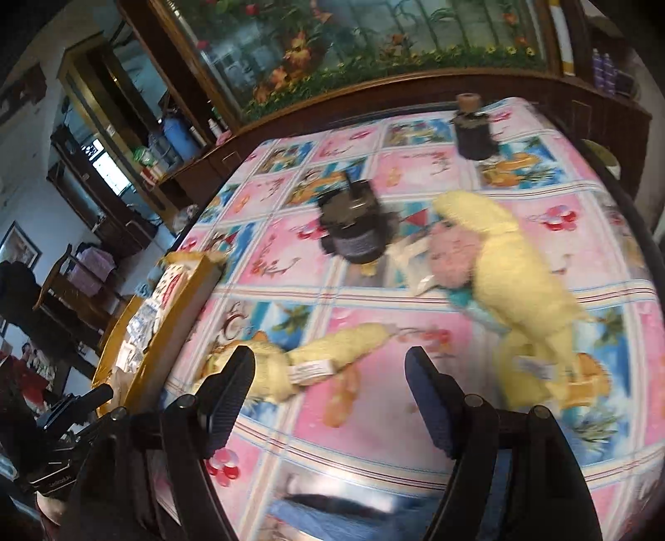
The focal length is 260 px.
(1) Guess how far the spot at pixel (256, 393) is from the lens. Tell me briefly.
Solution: Looks like 7.7 in.
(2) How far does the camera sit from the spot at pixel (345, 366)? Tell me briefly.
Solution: 7.9 in or so.
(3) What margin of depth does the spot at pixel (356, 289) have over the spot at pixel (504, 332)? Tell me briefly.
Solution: by 3.6 in
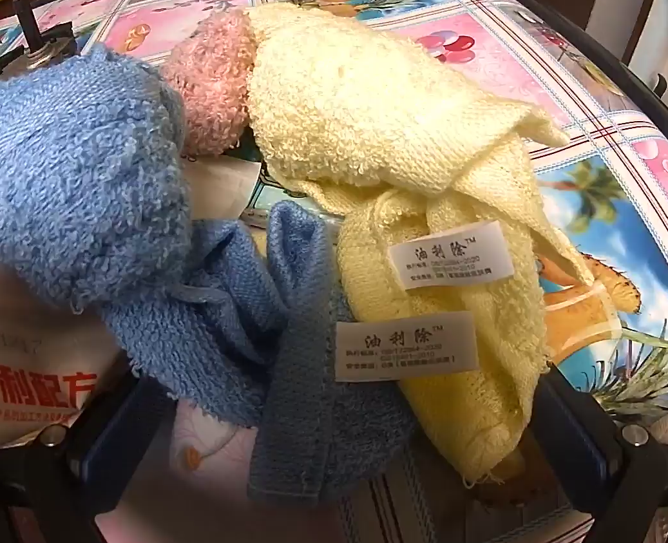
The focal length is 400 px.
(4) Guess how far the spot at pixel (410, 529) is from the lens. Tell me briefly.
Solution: Looks like 3.6 in.
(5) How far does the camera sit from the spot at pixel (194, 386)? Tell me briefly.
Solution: 3.4 in or so.
